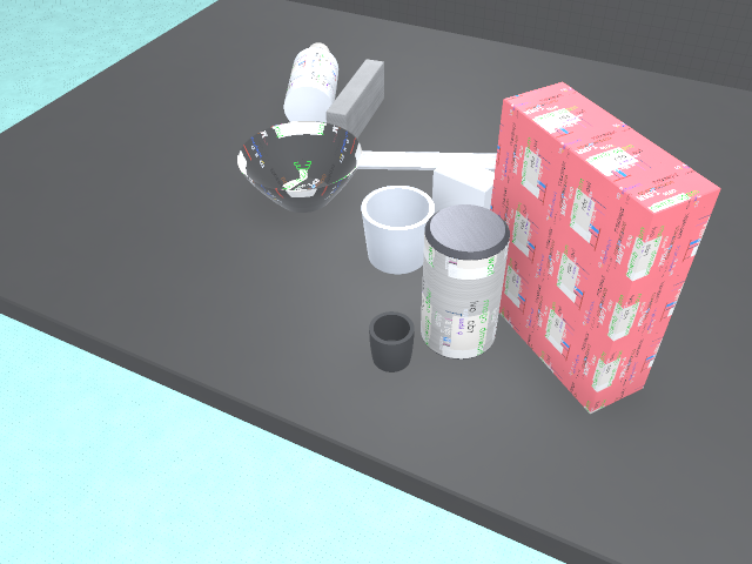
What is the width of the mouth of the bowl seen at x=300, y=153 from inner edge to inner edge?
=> 12.9cm
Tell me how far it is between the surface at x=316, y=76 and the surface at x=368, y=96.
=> 6.7cm
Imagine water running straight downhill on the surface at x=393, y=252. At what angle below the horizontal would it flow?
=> 85°
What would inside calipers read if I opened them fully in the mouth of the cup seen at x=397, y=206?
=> 6.0cm
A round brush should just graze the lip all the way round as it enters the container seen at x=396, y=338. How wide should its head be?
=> 3.0cm
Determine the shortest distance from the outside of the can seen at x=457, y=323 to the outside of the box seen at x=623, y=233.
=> 1.4cm
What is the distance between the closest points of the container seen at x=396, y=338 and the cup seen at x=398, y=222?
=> 8.4cm
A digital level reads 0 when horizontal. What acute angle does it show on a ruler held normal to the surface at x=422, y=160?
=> 90°
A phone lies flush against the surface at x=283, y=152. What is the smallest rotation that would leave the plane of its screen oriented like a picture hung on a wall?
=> 34°
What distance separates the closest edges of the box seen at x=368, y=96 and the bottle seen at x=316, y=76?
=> 1.0cm
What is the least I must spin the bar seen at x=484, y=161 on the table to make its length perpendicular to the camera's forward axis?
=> 3°
